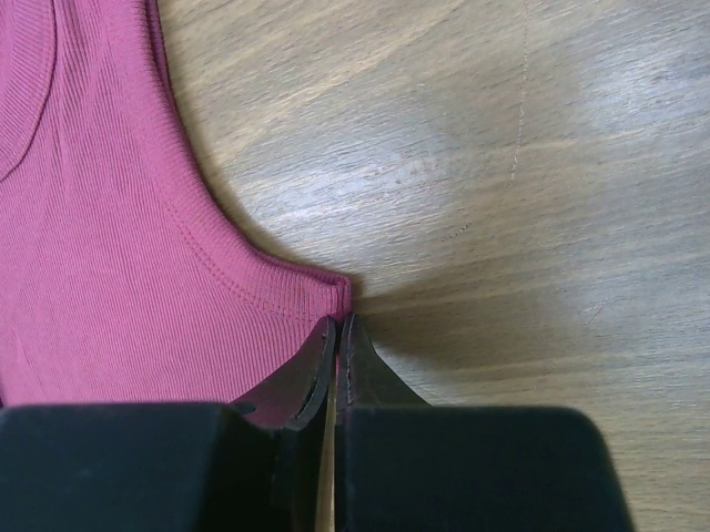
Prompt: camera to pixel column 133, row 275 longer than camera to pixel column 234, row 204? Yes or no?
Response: Yes.

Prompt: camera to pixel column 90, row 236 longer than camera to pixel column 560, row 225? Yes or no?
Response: Yes.

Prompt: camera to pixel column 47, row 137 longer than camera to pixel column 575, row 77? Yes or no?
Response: Yes.

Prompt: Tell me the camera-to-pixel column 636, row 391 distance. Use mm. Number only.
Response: 127

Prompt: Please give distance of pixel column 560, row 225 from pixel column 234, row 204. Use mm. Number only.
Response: 107

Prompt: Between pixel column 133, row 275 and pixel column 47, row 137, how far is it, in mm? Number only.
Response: 67

